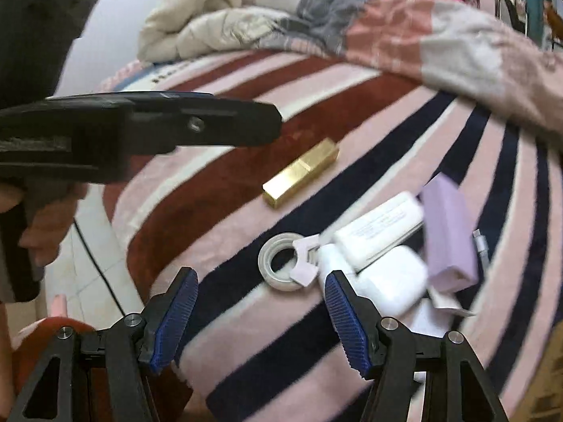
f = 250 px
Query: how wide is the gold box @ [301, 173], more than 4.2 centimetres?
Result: Nope.
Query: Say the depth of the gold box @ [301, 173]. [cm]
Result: 20.9 centimetres.
